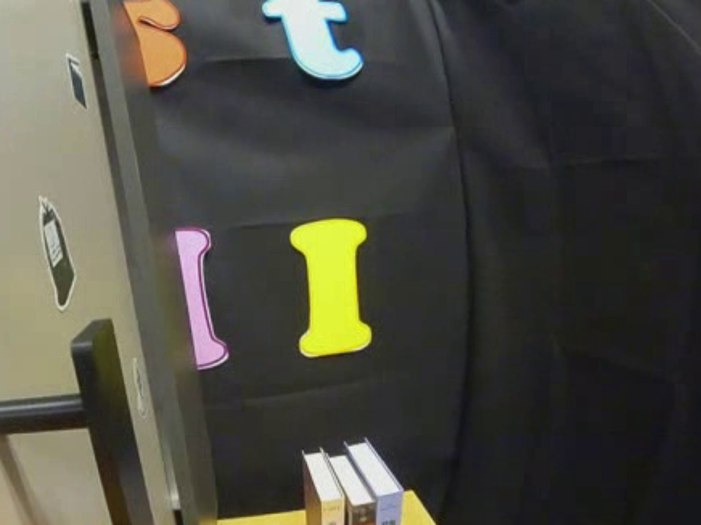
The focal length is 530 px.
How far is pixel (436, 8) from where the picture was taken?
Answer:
Its depth is about 101.4cm.
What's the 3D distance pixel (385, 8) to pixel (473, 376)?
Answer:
I get 87.3cm.
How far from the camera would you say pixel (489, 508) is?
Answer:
The camera is 100.5cm from pixel (489, 508).
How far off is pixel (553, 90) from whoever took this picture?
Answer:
About 83.6cm from the camera.
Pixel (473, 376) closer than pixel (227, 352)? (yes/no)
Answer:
No.
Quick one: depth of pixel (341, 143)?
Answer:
About 96.4cm from the camera.
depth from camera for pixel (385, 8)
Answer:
That's 99.5cm.
